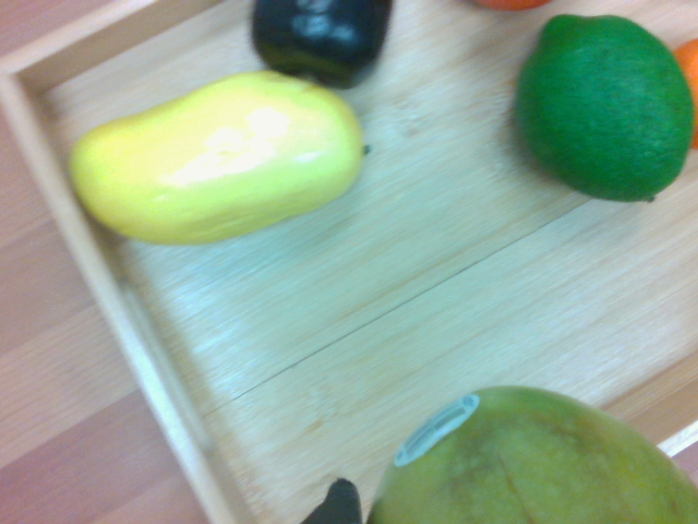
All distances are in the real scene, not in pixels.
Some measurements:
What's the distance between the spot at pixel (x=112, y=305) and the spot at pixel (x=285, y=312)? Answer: That's roughly 72 millimetres.
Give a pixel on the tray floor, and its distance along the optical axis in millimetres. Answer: (x=360, y=316), 298 millimetres
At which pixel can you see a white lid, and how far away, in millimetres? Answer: I don't see a white lid.
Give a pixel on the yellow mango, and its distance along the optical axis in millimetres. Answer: (x=216, y=156), 245 millimetres
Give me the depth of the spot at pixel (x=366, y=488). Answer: Its depth is about 295 millimetres.
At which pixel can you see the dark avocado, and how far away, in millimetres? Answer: (x=321, y=35), 249 millimetres
